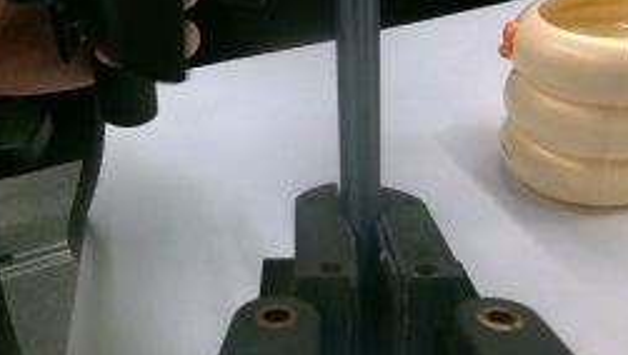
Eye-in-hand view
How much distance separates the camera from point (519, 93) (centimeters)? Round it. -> Maybe 31 cm.
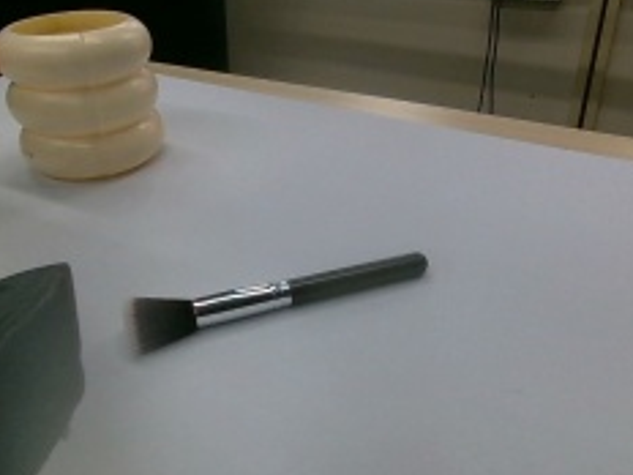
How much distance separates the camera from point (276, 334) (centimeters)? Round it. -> Maybe 27 cm.
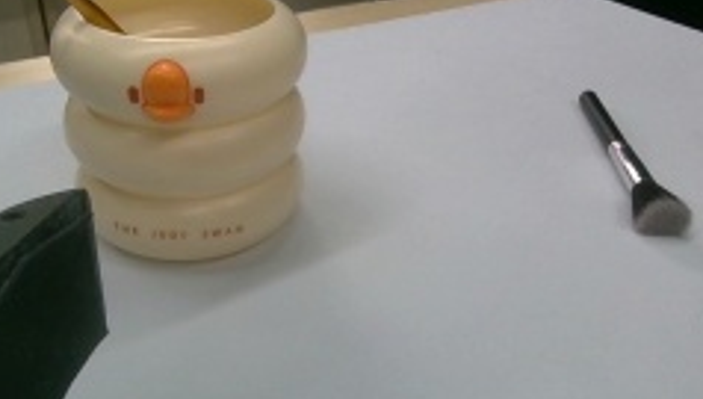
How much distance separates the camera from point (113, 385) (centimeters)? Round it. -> Maybe 22 cm.
